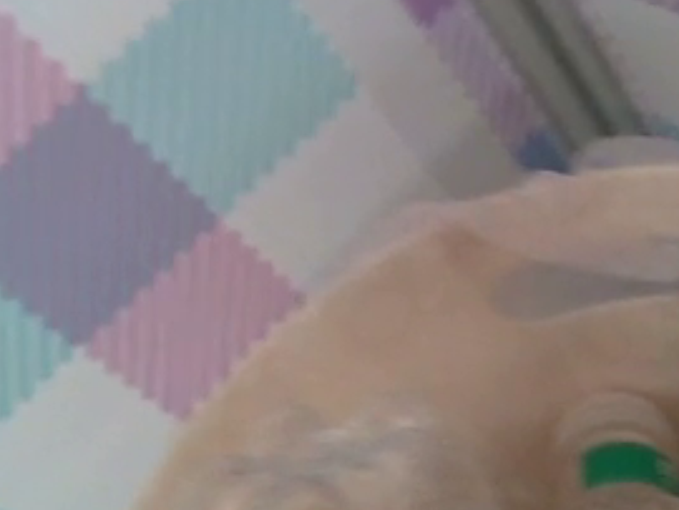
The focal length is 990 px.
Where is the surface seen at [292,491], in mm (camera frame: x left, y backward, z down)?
(9, -192, 45)

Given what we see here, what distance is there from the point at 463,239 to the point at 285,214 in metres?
0.18

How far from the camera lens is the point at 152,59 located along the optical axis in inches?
16.18

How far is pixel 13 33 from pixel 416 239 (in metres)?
0.19

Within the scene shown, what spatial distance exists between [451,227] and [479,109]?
20.6cm

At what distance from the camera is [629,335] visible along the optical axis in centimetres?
31.9

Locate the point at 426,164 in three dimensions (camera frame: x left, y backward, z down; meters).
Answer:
(-0.043, -0.487, -0.045)

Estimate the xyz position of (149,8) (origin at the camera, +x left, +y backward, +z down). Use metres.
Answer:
(0.076, -0.401, -0.099)

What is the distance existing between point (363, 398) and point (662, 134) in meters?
0.23

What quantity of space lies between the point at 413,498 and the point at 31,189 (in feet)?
0.92

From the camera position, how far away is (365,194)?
48.2 centimetres

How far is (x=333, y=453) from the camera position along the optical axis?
0.634ft

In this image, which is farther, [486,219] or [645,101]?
[645,101]

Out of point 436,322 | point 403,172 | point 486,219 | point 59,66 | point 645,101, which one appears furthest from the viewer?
point 403,172

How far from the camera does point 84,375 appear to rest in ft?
1.53

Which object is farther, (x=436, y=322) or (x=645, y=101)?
(x=645, y=101)

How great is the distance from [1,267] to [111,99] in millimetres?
86

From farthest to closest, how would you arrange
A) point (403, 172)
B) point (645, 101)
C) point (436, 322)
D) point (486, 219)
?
point (403, 172) → point (645, 101) → point (436, 322) → point (486, 219)

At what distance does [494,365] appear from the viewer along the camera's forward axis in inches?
13.16

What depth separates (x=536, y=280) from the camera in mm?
307

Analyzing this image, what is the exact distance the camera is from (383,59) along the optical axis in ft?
1.48

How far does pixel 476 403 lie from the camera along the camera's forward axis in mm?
343

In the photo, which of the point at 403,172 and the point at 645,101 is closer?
the point at 645,101
